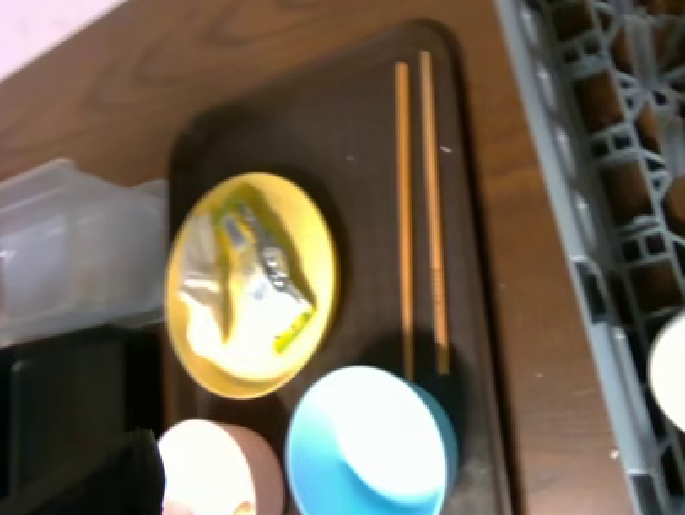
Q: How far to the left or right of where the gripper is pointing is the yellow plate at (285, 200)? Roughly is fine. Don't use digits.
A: left: one hundred thirteen millimetres
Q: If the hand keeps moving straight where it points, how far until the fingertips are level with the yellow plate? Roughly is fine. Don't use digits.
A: three hundred fifty-eight millimetres
